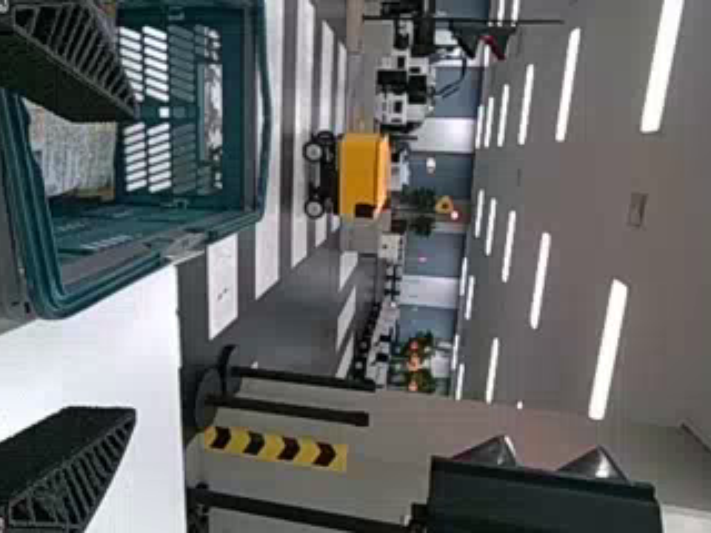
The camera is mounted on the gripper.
Prompt: What's the depth of the spot at column 701, row 121 in this frame?
Response: 10.1 feet

Prompt: Range to the spot at column 429, row 418?
Response: 9.4 feet

Prompt: Report the depth value at the spot at column 496, row 354.
Response: 28.0 feet

Prompt: Give me the depth of the spot at column 216, row 260.
Response: 8.4 feet

Prompt: Along the viewing direction, how far away is the spot at column 689, row 52?
Response: 10.8 feet

Prompt: Distance of the spot at column 563, row 85 from the lens?
Response: 19.9 feet

